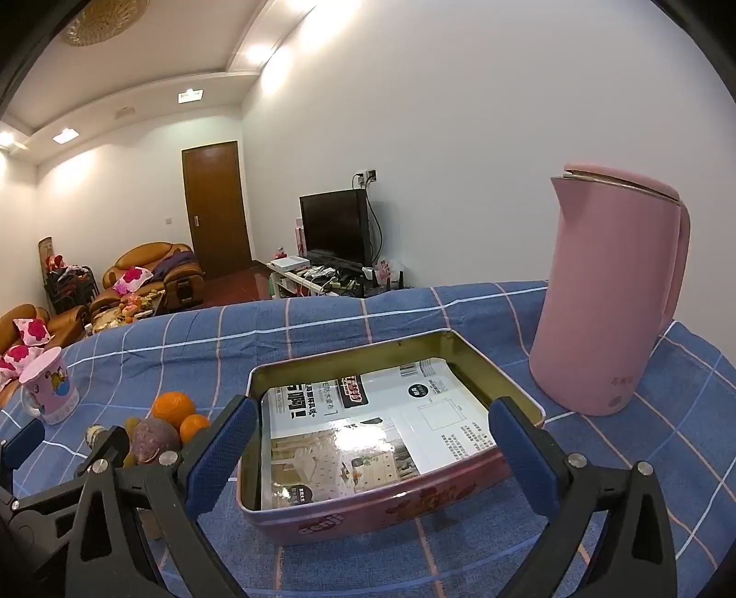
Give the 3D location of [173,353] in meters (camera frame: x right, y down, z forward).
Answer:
(-0.250, 0.047, 0.292)

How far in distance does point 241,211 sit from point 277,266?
2.451 metres

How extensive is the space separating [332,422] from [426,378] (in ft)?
0.348

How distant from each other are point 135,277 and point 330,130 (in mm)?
2744

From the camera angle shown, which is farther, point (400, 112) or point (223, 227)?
point (223, 227)

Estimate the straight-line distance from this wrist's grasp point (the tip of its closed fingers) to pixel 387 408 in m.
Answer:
0.128

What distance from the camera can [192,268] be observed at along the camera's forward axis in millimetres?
2763

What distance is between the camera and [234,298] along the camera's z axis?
299.3 cm

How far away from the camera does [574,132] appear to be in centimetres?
61.1

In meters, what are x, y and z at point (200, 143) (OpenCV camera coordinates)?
(-2.535, -2.574, 3.050)

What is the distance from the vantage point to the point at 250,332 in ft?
1.007

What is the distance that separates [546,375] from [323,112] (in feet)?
7.231

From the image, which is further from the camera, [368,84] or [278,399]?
[368,84]

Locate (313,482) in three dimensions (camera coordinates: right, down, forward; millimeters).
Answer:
(-42, 120, 178)

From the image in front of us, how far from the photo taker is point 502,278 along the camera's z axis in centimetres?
108.2

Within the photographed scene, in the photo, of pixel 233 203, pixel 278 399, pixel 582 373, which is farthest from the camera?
pixel 233 203

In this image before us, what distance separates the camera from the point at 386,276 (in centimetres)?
146.9

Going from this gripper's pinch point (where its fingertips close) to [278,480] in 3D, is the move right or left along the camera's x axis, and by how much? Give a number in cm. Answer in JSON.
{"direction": "left", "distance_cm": 7.0}

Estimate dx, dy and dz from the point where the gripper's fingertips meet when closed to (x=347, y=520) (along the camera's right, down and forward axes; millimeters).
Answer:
(-14, 79, 0)

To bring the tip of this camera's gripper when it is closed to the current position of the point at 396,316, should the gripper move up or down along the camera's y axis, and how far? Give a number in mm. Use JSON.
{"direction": "up", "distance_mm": 37}

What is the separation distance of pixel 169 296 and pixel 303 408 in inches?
125.91

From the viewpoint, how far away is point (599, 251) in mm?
159

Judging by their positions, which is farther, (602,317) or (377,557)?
(602,317)

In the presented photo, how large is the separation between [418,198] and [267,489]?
1.385 meters

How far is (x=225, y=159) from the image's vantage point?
11.112 ft

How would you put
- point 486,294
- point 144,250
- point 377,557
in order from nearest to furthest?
point 377,557 < point 486,294 < point 144,250

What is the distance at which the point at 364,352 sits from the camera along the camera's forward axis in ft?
0.878
